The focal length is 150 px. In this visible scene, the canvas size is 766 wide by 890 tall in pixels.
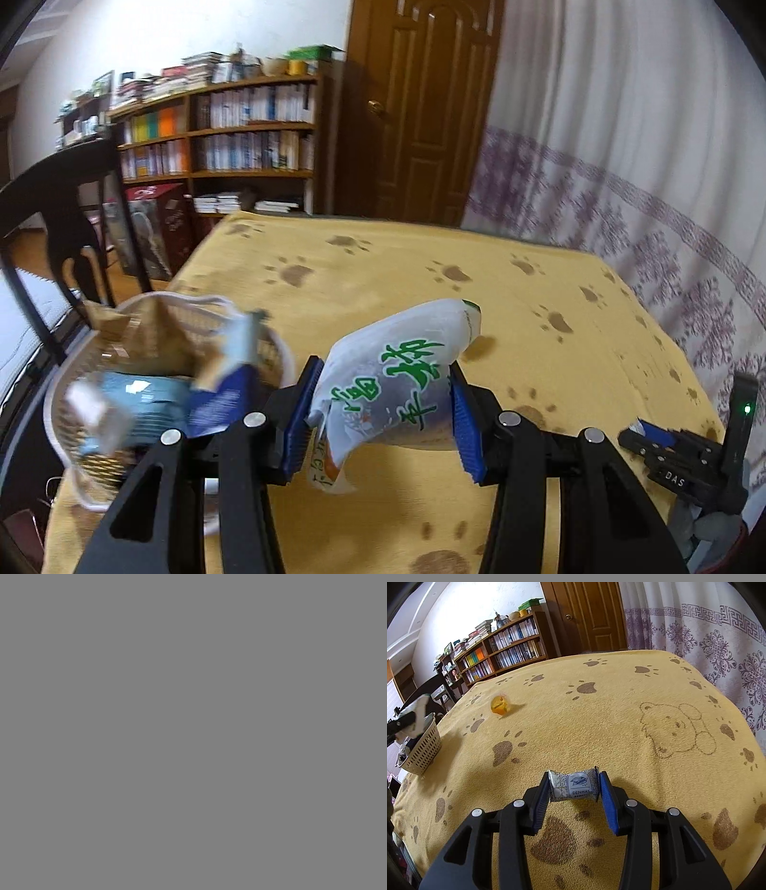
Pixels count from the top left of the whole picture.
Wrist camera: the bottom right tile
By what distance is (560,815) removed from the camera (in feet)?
0.381

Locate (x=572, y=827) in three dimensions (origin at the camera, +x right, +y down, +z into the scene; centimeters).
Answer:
(-0.3, 7.6, 10.7)

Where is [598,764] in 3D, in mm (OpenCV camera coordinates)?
(23, 27, 145)

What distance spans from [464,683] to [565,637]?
1.871 m

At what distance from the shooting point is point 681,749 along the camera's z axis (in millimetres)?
130

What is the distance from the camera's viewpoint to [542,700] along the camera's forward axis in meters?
0.260

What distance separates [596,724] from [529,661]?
162.9 cm

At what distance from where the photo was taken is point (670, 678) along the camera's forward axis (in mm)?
233

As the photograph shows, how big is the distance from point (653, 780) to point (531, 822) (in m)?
0.110

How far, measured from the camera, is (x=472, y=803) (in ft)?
0.453

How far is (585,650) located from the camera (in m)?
1.426

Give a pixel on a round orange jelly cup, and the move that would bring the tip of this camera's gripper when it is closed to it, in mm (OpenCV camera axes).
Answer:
(499, 705), offset (-148, -100, 122)

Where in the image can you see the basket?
(424, 748)

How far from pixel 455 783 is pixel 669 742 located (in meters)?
0.309

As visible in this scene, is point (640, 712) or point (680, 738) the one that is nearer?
point (680, 738)

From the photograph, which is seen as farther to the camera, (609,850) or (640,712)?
(640,712)

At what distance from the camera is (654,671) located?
0.853 ft

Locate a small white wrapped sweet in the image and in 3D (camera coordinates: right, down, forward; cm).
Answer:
[573, 786], at (-0.1, 3.6, 10.4)

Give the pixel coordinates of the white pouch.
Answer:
(417,715)

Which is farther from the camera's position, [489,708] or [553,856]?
[489,708]

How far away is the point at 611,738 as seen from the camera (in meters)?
0.164
